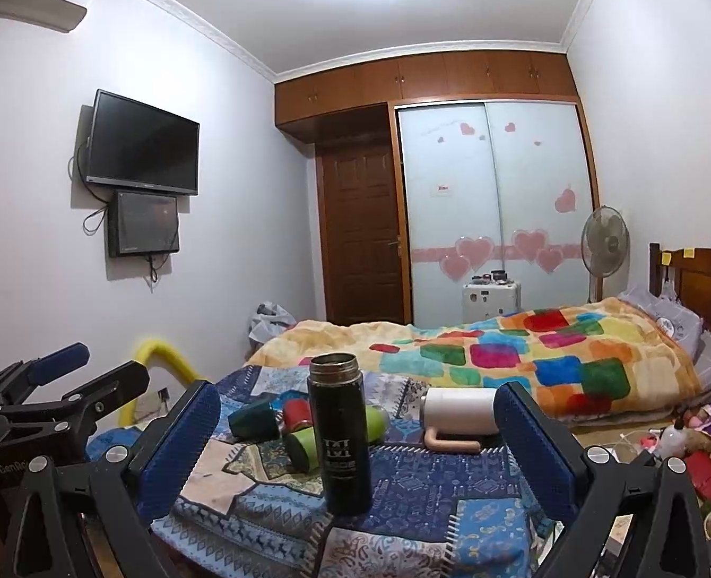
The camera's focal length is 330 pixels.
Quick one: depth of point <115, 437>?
About 55.7 cm.
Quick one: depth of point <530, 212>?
About 208.0 cm.
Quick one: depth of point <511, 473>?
About 37.7 cm.
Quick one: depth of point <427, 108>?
About 220.9 cm.
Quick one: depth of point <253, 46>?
About 191.5 cm.
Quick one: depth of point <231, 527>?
About 32.1 cm.
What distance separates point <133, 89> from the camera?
About 112.9 cm.
